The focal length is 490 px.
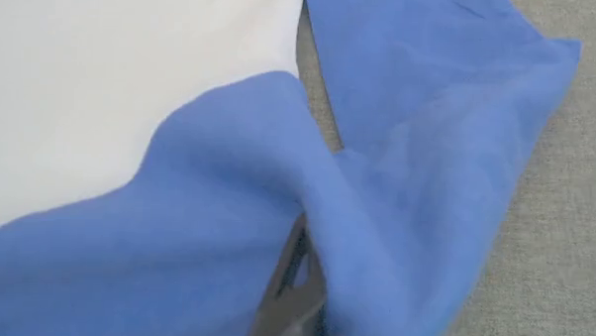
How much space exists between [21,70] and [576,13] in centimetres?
32.5

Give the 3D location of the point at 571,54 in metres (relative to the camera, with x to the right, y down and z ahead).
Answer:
(0.128, -0.053, 0.224)

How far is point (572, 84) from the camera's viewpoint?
0.225 meters

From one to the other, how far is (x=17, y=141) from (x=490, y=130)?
0.239 meters

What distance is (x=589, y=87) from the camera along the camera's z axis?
0.732ft

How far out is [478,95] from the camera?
195 millimetres

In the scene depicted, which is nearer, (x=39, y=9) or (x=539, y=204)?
(x=539, y=204)

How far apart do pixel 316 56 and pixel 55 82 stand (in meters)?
0.158

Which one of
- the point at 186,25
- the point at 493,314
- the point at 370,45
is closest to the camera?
the point at 493,314

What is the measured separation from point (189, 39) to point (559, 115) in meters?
0.206

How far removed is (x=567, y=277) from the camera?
178mm

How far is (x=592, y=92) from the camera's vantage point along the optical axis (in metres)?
0.222

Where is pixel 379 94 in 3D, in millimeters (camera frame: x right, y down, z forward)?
(41, -36, 240)

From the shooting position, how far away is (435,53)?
24.8 centimetres

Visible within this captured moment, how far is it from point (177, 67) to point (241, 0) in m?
0.063

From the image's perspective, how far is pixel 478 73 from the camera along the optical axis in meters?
0.226

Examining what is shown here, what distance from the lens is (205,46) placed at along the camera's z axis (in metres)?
0.287

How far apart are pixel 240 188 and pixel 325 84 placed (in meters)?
0.132

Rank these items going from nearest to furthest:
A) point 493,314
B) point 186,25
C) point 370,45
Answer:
1. point 493,314
2. point 370,45
3. point 186,25

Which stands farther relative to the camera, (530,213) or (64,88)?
(64,88)

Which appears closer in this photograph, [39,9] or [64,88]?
[64,88]

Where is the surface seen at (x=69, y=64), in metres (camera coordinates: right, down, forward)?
(-0.141, -0.063, 0.304)

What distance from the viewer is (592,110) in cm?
21.6
